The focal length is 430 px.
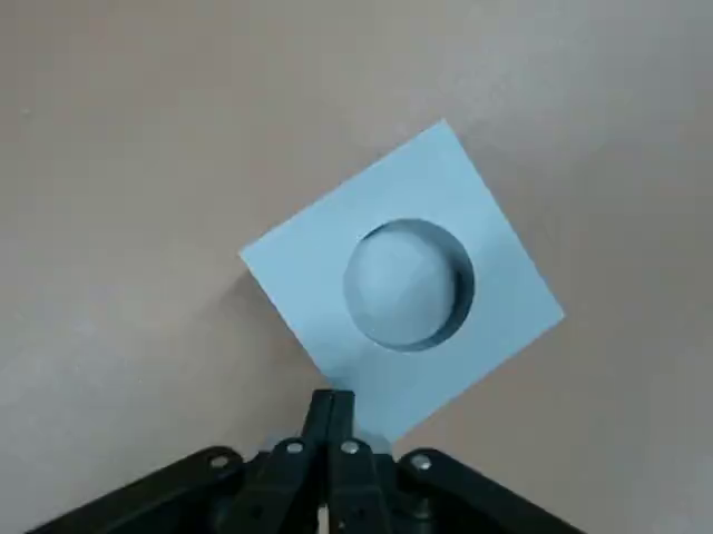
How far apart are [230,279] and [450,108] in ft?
0.507

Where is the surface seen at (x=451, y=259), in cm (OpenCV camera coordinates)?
(3.7, -0.5, 17.3)

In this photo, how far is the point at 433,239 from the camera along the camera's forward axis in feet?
0.562

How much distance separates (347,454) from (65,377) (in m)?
0.195

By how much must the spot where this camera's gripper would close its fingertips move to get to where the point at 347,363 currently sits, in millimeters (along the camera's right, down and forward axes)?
(4, -18, 2)

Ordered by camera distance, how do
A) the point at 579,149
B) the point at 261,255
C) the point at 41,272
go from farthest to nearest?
the point at 579,149 → the point at 41,272 → the point at 261,255

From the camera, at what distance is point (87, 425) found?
229 mm

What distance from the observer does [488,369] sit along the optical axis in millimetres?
164

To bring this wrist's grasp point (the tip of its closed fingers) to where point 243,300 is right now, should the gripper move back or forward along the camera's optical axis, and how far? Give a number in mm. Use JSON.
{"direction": "forward", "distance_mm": 79}

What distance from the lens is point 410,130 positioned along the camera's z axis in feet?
0.786

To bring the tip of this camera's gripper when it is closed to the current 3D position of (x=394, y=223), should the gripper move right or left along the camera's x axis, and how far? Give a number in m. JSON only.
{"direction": "right", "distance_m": 0.022}

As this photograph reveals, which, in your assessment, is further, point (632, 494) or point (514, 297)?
point (632, 494)

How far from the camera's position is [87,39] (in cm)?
22.0

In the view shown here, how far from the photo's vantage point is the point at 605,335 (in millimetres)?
256

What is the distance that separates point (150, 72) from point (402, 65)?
0.134m

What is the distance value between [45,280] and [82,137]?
7.8 centimetres

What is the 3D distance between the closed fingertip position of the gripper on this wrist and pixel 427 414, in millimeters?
34

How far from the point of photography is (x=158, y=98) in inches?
8.87

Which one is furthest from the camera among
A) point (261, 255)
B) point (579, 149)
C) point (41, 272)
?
point (579, 149)

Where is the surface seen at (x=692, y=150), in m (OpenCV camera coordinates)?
(0.200, -0.073, 0.257)

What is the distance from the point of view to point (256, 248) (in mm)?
152

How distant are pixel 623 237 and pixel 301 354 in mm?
201

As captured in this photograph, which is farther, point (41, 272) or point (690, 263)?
point (690, 263)

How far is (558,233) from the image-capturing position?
0.251 meters

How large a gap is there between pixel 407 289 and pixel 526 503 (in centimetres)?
9.5

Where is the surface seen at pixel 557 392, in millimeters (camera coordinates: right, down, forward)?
(118, 71, 255)

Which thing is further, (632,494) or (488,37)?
(632,494)
